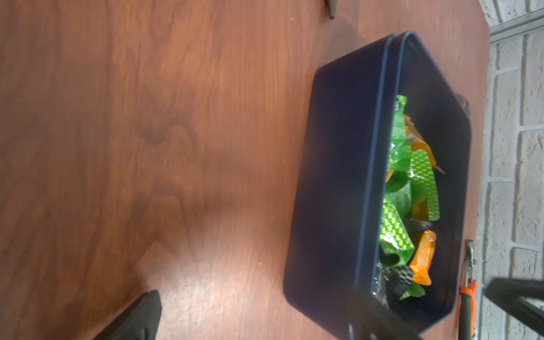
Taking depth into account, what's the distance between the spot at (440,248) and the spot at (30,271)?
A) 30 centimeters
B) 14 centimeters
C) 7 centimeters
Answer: A
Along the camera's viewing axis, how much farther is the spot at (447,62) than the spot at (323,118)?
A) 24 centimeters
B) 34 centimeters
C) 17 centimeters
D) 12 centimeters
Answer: A
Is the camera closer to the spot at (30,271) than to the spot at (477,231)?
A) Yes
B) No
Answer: A
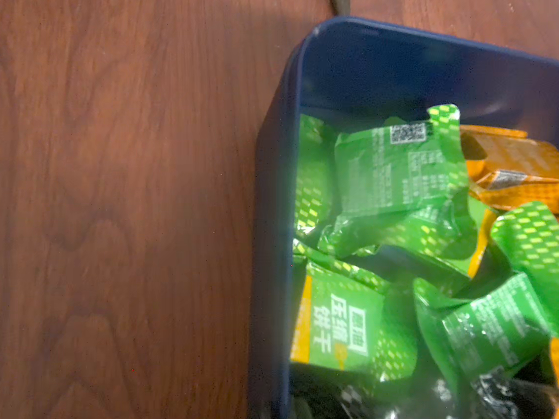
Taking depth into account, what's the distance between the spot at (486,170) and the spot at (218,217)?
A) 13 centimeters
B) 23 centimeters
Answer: A
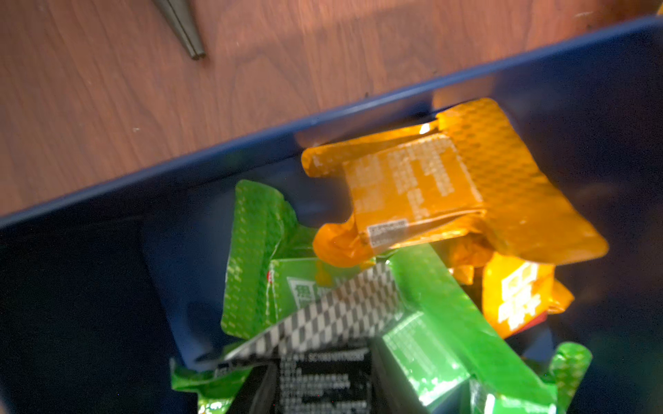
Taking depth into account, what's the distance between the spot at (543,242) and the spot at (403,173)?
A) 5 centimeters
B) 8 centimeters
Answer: A
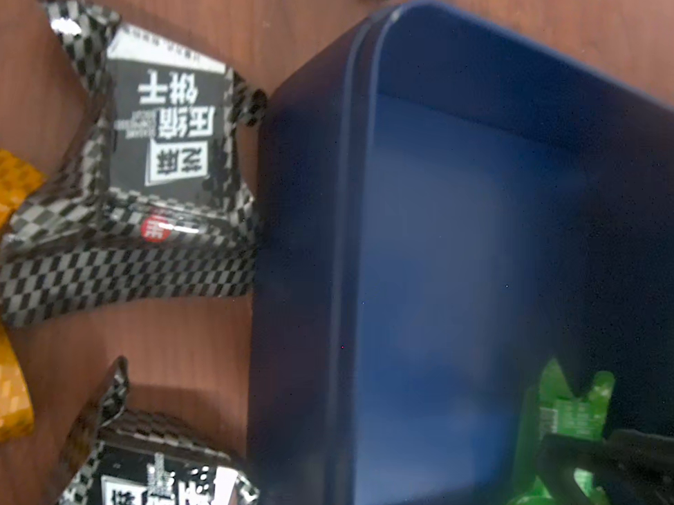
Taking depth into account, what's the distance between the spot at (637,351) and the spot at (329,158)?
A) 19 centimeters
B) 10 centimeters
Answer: A
